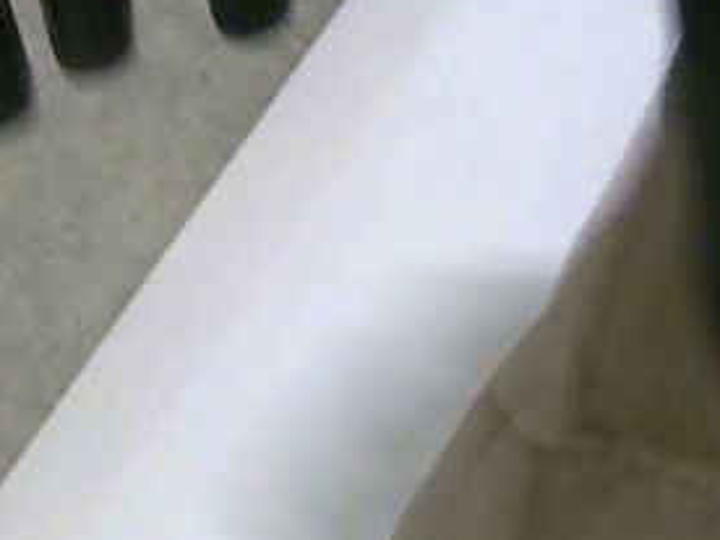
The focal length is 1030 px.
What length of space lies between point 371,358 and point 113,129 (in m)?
0.310

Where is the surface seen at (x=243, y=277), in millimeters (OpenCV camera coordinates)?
(-47, 3, 407)

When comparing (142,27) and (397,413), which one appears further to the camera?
(142,27)

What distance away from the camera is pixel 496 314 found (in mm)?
240

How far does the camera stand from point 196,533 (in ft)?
0.950

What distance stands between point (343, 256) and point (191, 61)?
25.6 cm

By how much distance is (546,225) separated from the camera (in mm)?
249

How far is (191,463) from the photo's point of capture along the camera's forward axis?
12.86 inches

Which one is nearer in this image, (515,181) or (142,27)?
(515,181)

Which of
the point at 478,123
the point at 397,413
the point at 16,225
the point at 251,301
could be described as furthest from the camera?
the point at 16,225

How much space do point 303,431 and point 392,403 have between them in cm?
3.8

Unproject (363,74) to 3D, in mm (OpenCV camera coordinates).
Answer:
(1, -85, 454)

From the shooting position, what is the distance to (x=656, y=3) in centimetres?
27.8

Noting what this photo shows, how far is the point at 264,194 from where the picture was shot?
0.460 metres

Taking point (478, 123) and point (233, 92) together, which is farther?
point (233, 92)

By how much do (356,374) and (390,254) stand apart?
0.048 m

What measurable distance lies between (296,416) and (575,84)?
11.8 centimetres

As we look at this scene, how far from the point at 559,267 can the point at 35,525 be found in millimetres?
284

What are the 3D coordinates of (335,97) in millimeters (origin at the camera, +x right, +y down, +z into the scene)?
(-12, -77, 465)

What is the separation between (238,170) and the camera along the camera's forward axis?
52.6 centimetres

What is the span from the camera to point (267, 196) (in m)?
0.453

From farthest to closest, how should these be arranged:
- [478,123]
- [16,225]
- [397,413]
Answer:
[16,225]
[478,123]
[397,413]

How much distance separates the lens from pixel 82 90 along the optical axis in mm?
528
